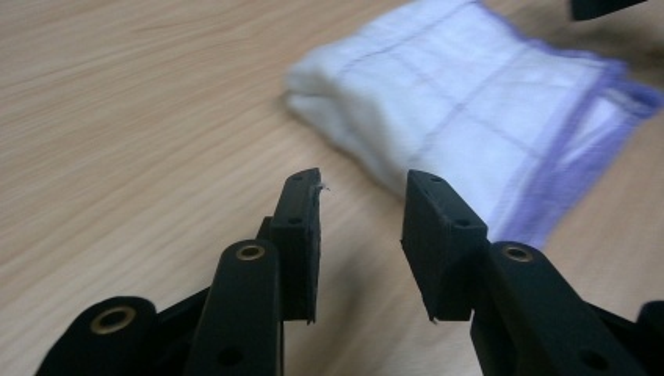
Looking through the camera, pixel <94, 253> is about 12 centimeters away.
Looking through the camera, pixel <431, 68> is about 16 centimeters away.
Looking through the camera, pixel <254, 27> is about 21 centimeters away.
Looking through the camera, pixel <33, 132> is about 15 centimeters away.
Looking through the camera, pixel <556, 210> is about 15 centimeters away.
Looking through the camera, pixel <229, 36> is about 21 centimeters away.
